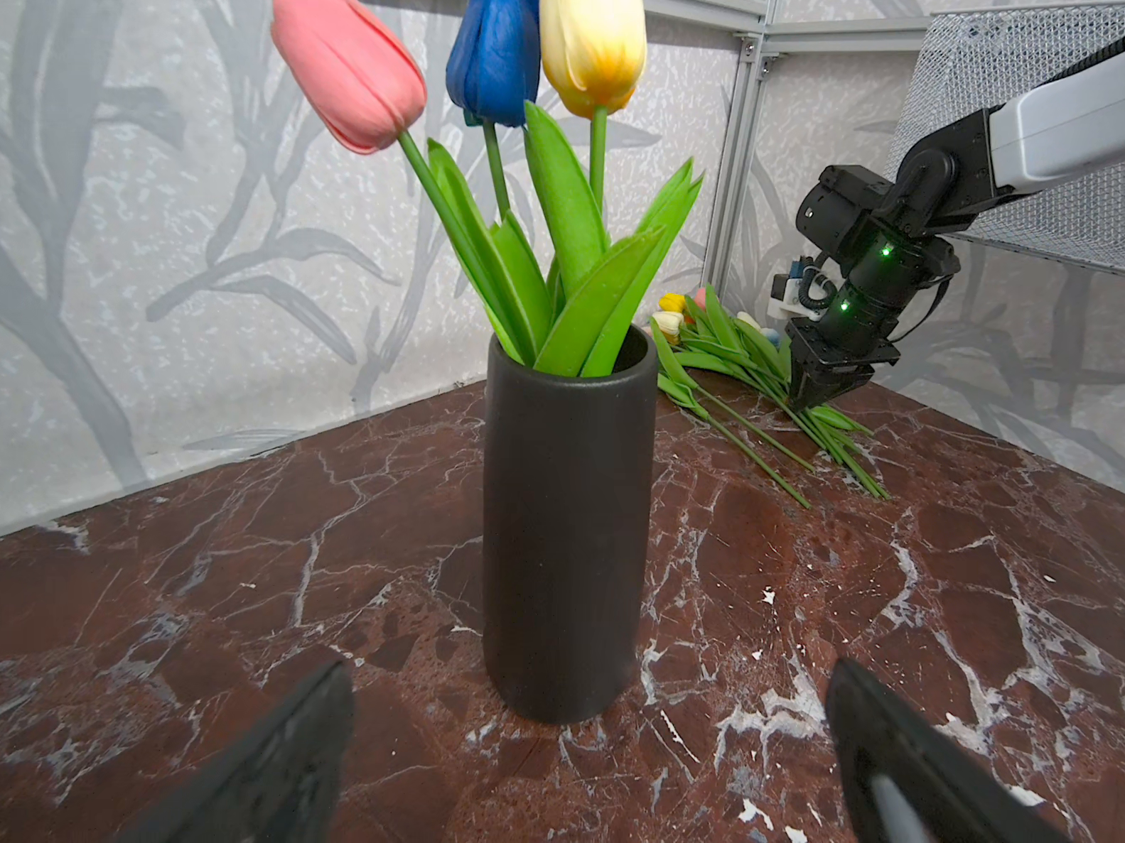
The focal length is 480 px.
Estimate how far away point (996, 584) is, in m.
0.386
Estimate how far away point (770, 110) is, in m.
0.712
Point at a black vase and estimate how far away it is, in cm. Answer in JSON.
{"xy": [570, 430], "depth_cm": 18.6}
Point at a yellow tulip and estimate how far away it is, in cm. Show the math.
Location: (593, 36)
Edge pixels: (543, 55), (645, 55)
Apparent size = 645 - 543 = 102 px
Physical size ≈ 3.4 cm
Distance = focal length · physical size / apparent size = 480 · 3.4 / 102 = 16.0 cm
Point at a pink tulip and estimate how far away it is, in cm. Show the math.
Location: (352, 66)
Edge pixels: (302, 89), (387, 29)
Apparent size = √((387 - 302)² + (89 - 29)²) = 104 px
Physical size ≈ 3.3 cm
Distance = focal length · physical size / apparent size = 480 · 3.3 / 104 = 15.2 cm
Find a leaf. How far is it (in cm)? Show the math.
Location: (570, 208)
Edge pixels: (540, 201), (589, 187)
Apparent size = √((589 - 540)² + (201 - 187)²) = 51 px
Physical size ≈ 1.9 cm
Distance = focal length · physical size / apparent size = 480 · 1.9 / 51 = 17.9 cm
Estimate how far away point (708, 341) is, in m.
0.641
